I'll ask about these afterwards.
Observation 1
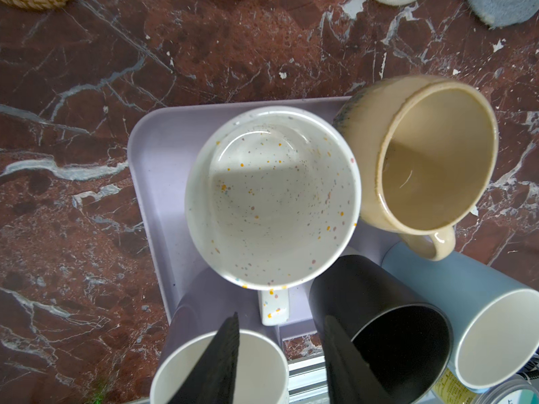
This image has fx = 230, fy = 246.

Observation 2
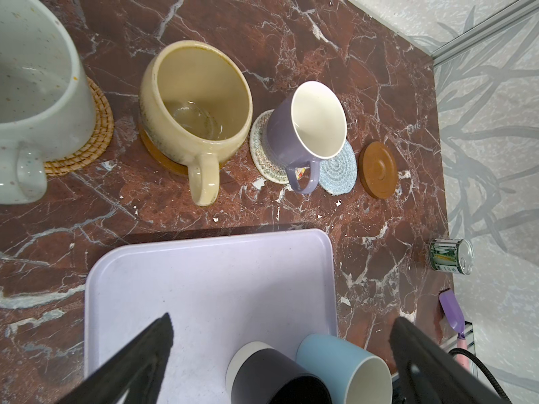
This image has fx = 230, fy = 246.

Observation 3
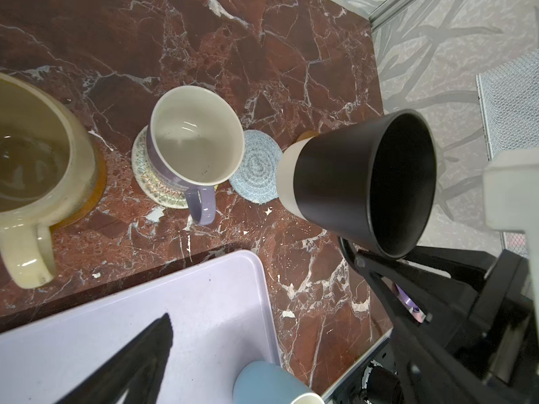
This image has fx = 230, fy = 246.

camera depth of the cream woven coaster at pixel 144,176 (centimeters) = 26.4
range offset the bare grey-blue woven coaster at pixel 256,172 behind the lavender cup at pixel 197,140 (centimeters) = 4.8
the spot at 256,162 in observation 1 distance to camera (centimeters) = 17.8
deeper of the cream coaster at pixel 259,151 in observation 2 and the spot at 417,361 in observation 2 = cream coaster at pixel 259,151 in observation 2
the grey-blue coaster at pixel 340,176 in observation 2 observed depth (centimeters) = 39.5
